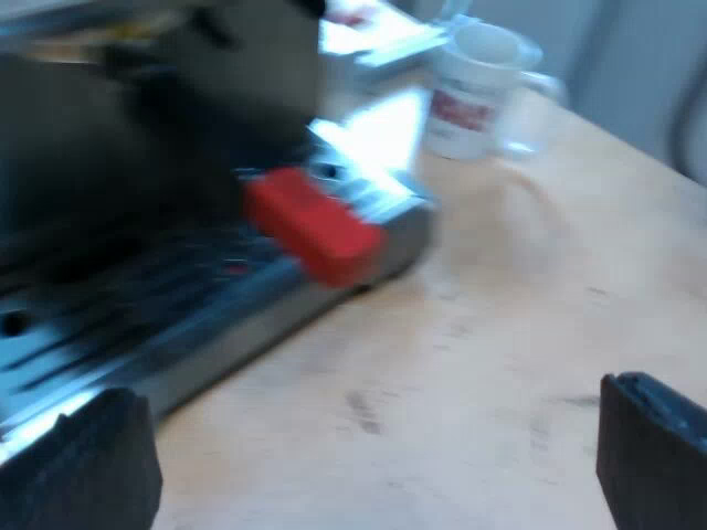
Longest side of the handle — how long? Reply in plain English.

The estimated length of the handle is 2.0 inches.

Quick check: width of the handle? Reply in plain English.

The width of the handle is 1.0 inches.

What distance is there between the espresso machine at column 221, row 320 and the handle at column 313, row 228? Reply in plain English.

Between the espresso machine and the handle, the distance is 6.5 inches.

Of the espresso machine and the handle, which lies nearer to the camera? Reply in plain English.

Of the espresso machine and the handle, the camera is closer to the handle.

